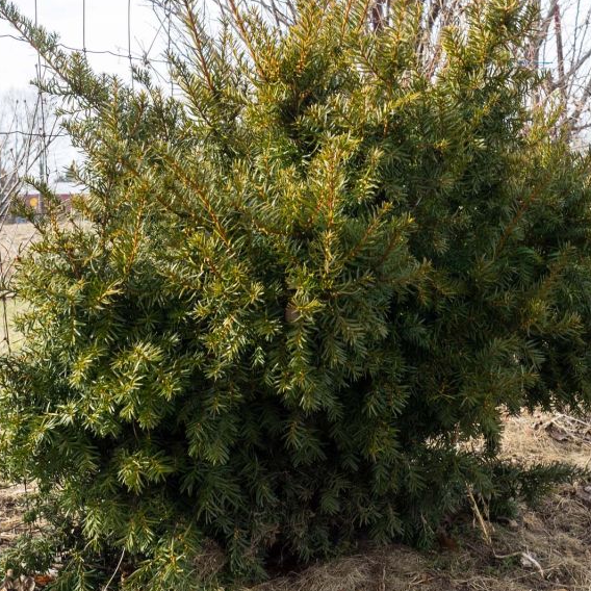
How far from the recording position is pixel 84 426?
7.77 feet

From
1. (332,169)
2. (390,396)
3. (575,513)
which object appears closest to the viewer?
(332,169)

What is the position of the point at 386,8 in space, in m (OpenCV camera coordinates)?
(0.64, -2.02, 5.38)

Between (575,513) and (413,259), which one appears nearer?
(413,259)

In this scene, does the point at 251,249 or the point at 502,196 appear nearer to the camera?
the point at 251,249

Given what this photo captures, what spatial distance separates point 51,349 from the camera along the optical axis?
249 cm

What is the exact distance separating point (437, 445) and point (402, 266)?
0.90m

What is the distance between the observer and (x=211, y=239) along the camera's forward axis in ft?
7.28

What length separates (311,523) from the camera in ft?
9.20

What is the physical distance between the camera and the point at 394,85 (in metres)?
2.53

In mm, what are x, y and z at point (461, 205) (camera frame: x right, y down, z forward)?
(595, -323, 2719)

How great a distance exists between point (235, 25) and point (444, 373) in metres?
1.41

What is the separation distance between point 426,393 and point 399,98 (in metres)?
0.99

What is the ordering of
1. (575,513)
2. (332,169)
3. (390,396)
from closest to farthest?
(332,169) → (390,396) → (575,513)

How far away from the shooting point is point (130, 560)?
9.23ft

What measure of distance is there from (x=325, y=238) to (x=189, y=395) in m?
0.69

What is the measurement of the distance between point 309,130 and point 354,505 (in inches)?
52.7

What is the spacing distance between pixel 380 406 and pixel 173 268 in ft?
2.61

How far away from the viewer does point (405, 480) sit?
2.71 metres

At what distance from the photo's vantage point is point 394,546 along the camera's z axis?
303cm

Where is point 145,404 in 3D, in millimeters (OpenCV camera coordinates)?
(-440, 319, 2261)

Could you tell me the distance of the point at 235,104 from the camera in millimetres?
2636

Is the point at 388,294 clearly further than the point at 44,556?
No
